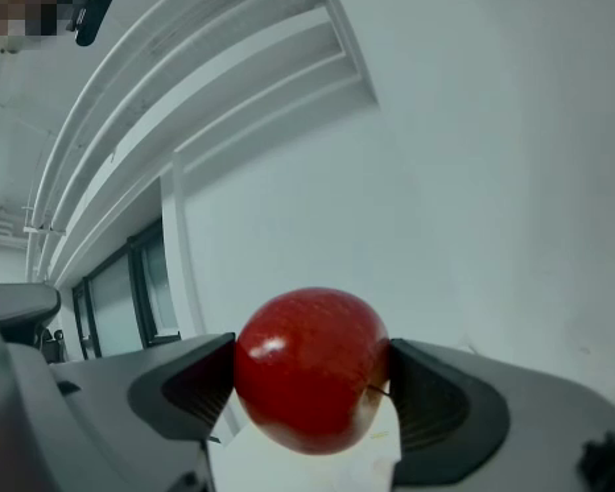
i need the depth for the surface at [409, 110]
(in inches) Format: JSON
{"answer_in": 15.5}
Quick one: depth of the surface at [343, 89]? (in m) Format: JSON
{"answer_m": 0.606}
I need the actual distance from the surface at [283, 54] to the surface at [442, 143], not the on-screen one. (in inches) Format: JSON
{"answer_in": 29.3}
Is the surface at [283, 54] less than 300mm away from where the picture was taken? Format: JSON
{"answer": false}
